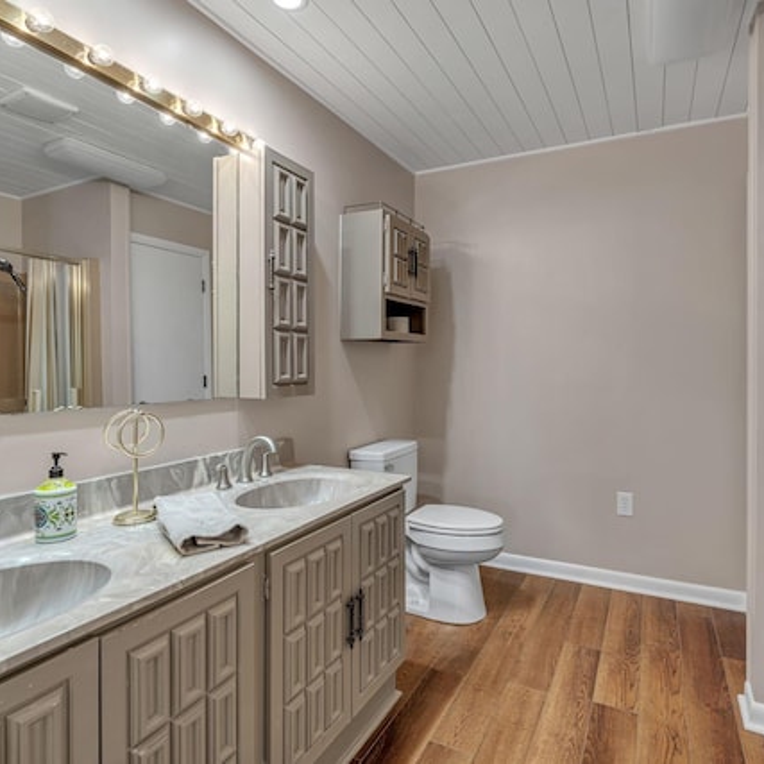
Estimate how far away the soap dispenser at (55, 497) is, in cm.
124.2
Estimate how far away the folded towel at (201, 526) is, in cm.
124.4
